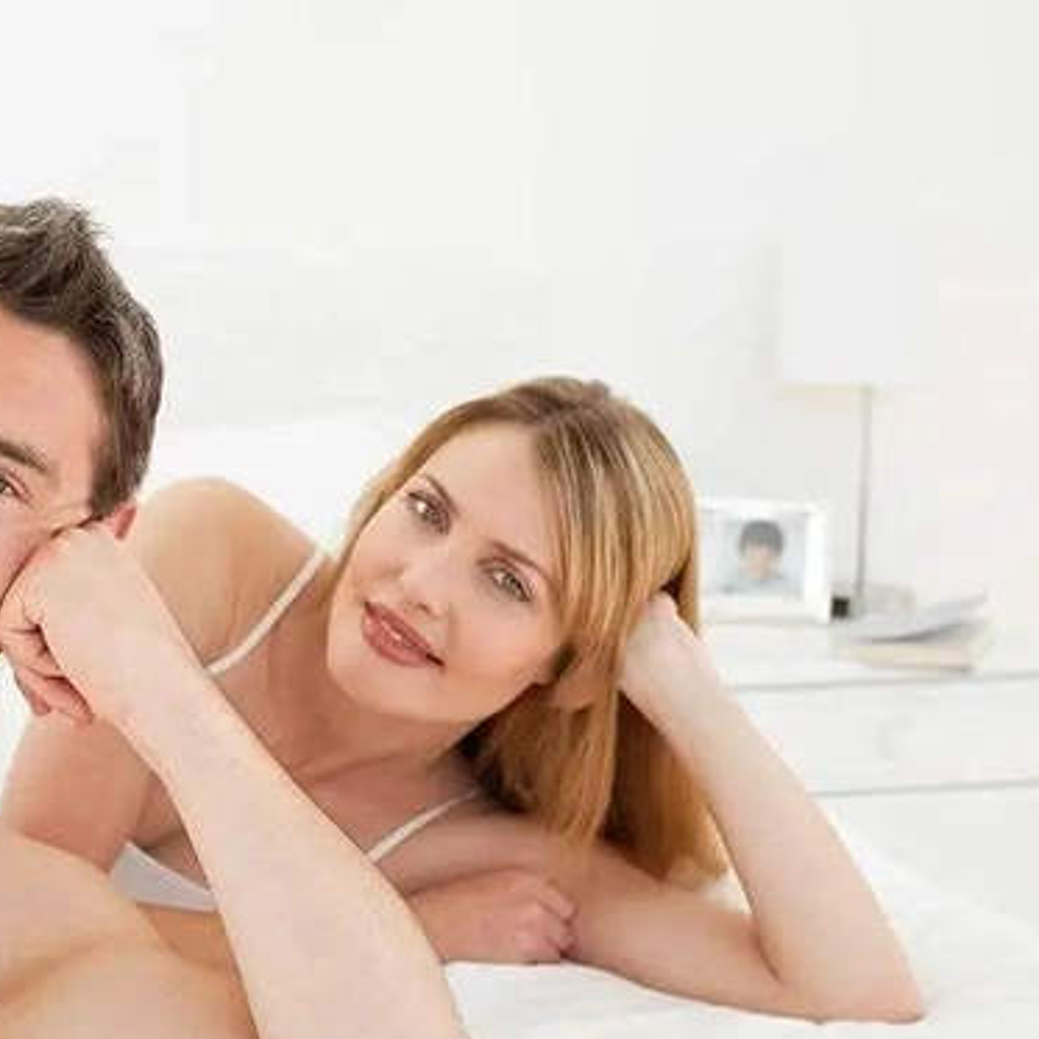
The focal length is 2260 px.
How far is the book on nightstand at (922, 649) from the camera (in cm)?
308.9
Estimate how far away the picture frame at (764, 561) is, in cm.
338.1
